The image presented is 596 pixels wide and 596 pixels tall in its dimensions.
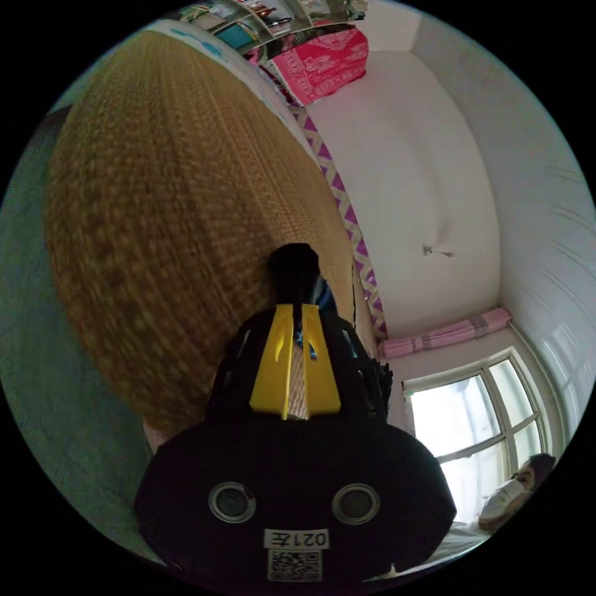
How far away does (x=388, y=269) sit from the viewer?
2692 mm

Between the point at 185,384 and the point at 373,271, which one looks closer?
the point at 185,384

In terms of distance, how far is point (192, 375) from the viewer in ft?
0.504

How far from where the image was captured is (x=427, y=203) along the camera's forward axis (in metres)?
1.919

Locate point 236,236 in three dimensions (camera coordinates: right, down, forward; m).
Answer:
(-0.106, -0.111, 0.261)

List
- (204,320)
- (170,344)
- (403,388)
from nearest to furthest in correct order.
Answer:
(170,344) → (204,320) → (403,388)

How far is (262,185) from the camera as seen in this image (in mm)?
385

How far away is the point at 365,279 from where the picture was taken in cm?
290.1

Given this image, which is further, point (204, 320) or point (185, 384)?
point (204, 320)

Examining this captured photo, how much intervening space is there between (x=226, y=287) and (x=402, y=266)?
3.038 metres

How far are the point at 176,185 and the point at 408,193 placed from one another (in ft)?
9.445

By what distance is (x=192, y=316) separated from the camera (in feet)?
0.558

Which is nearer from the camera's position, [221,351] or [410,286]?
[221,351]

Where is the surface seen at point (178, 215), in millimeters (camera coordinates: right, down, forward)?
(-148, -108, 164)

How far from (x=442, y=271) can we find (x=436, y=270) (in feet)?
0.404

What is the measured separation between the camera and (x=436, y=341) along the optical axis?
101.42 inches

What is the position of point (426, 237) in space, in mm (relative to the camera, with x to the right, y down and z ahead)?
(1960, -1051, 2202)

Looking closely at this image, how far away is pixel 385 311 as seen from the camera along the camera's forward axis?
3.114 meters

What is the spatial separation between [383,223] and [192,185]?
9.121ft

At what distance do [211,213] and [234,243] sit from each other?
60 millimetres

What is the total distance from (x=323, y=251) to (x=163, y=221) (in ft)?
2.215

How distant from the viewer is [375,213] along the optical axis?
2285 mm

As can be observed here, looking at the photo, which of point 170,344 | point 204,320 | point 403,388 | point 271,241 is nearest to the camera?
point 170,344
